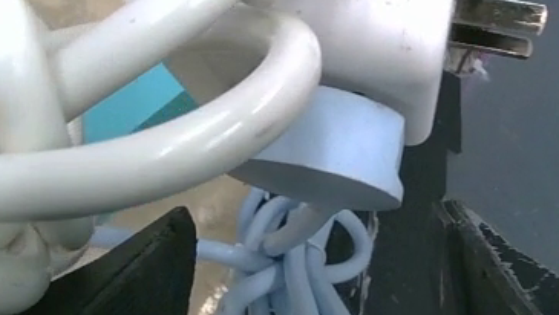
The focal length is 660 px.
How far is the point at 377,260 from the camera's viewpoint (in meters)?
0.353

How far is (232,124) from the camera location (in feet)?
0.251

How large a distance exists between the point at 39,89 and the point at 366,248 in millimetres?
282

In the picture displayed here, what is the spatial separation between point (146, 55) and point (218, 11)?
0.033 ft

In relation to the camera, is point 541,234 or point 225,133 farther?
point 541,234

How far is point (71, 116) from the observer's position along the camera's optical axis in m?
0.082

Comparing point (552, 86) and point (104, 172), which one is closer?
point (104, 172)

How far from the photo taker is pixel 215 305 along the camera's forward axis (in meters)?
0.311

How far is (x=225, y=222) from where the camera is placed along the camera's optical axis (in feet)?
1.094

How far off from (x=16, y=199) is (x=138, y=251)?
45 millimetres

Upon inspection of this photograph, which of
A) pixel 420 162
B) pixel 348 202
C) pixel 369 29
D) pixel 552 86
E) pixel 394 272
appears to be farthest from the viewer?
pixel 552 86

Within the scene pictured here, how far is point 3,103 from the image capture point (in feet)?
0.251

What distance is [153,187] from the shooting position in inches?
2.99

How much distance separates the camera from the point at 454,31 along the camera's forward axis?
125 millimetres

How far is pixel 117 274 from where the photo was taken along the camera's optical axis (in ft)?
0.348

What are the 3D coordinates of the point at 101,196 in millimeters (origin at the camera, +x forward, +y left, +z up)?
(76, 19, -4)

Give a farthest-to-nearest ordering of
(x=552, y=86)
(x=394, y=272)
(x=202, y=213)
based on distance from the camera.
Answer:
(x=552, y=86) → (x=394, y=272) → (x=202, y=213)

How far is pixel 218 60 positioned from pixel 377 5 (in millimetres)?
26

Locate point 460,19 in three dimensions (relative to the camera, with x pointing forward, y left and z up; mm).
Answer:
(122, -35, 27)

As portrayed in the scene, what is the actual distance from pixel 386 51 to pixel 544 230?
0.361 m

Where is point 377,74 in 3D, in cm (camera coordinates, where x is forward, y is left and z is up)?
(10.5, -1.6, 1.3)

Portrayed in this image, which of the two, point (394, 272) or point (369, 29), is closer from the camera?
point (369, 29)

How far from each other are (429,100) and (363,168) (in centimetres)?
1.7
